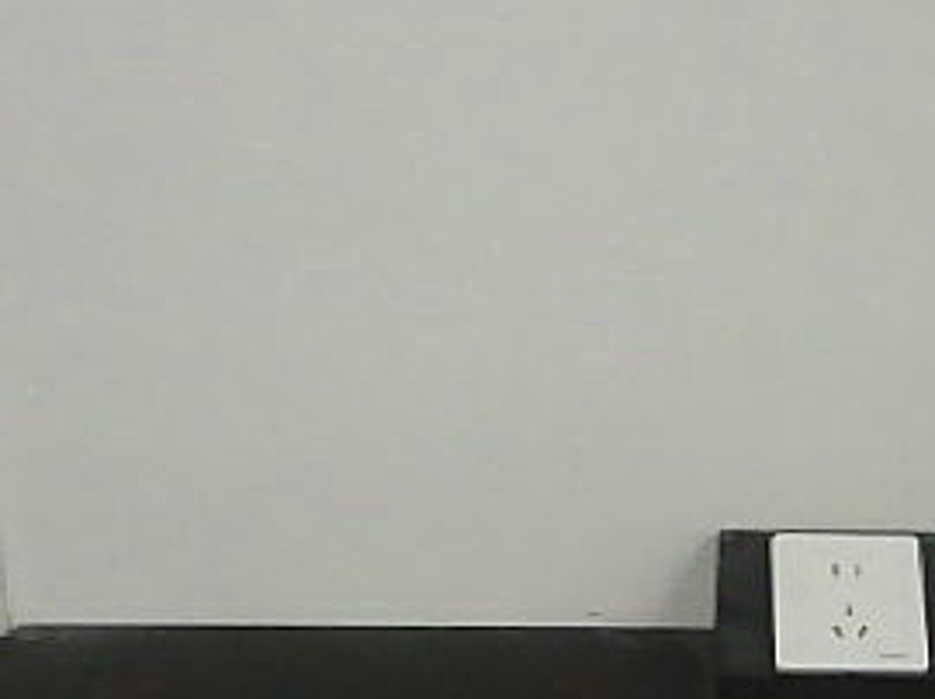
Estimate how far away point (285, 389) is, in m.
0.964
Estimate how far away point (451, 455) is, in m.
0.984
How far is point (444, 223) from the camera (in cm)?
92.7
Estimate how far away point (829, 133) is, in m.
0.901
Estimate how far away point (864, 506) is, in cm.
99.0
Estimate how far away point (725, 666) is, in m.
0.965
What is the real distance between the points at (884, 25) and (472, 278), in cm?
25.8
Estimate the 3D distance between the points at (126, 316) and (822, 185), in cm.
39.0
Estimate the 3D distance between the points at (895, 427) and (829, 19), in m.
0.232
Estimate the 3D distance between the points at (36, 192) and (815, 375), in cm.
43.8
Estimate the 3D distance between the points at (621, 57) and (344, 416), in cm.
25.7
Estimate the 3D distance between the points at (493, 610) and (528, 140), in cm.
28.7
